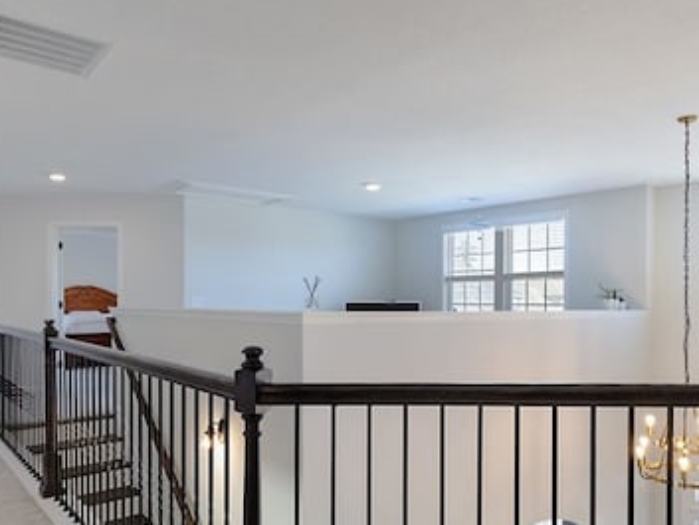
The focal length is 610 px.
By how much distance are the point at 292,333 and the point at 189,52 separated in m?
1.80

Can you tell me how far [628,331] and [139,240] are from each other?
516 centimetres

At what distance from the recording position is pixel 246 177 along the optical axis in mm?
5779

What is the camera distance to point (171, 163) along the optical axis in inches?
207

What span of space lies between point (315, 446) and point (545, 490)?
213cm

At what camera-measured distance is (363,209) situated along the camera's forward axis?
7665mm

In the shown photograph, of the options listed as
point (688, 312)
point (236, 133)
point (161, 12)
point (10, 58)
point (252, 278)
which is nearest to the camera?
point (161, 12)

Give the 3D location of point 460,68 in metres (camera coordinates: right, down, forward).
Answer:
(0.56, -0.96, 3.07)

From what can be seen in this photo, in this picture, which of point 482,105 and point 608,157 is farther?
point 608,157

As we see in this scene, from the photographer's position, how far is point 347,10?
8.10ft

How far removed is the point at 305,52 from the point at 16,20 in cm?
120

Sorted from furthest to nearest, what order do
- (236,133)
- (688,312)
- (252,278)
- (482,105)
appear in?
(252,278) → (688,312) → (236,133) → (482,105)

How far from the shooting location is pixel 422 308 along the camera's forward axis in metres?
8.28

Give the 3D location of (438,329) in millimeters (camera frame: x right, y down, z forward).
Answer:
(648, 492, 4348)

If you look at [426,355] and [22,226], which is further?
[22,226]

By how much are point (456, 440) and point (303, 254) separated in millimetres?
3936

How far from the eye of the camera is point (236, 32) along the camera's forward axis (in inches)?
106

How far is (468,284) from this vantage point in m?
7.87

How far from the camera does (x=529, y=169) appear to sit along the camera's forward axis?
5.36 meters

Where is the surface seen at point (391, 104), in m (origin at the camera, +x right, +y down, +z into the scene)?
(0.25, -0.93, 3.64)

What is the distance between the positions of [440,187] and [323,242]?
2.20m

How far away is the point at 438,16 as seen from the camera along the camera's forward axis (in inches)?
99.1

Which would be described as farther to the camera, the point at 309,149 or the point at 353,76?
the point at 309,149
